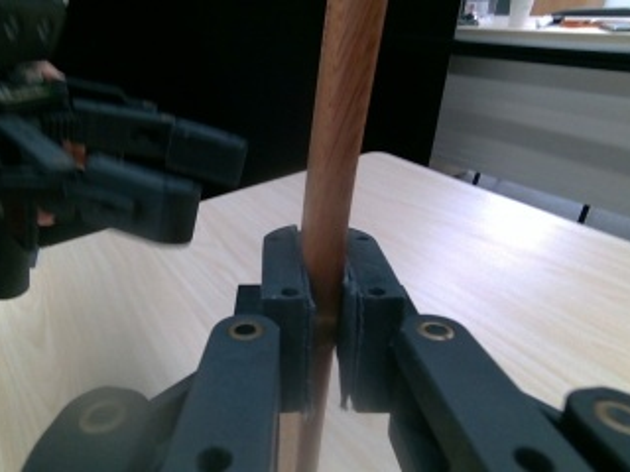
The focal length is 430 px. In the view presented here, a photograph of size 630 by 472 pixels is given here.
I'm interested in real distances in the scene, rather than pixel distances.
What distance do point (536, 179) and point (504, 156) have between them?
0.136 m

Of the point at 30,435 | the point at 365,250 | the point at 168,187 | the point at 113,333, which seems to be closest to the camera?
the point at 365,250

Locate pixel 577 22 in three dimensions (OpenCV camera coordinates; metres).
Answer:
(0.879, -0.719, 1.506)

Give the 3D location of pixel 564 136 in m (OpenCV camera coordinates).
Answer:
(0.775, -0.312, 1.400)

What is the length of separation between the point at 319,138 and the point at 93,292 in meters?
0.378

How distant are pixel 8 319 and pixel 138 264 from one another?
0.405 ft

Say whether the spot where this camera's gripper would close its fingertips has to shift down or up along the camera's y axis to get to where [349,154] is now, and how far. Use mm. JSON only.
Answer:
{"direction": "up", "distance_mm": 21}

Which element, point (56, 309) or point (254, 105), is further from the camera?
point (254, 105)

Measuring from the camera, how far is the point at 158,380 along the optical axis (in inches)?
11.73

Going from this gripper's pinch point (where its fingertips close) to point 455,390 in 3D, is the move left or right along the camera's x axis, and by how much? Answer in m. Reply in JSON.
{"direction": "right", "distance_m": 0.019}

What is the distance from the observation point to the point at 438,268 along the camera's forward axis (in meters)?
0.421

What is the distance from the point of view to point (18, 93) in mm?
172

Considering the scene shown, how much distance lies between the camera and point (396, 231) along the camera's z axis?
1.587ft

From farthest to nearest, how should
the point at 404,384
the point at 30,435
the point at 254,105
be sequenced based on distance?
the point at 254,105 > the point at 30,435 > the point at 404,384

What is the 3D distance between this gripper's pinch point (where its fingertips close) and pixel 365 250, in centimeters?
1.9

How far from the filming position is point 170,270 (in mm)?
419

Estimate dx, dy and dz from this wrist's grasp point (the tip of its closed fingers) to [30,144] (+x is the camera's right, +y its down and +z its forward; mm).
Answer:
(-101, -39, 31)

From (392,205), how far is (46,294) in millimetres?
393

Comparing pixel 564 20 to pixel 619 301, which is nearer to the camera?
pixel 619 301

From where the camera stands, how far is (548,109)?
4.632 feet

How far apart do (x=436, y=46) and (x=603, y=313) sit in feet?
3.511

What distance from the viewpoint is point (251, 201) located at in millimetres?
554

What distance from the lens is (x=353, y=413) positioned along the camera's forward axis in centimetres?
27.8

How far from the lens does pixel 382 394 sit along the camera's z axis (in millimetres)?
81

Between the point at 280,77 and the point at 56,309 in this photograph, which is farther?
the point at 280,77

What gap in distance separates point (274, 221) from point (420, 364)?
0.449 m

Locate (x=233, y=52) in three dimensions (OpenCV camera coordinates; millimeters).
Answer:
(-249, -560, 1280)
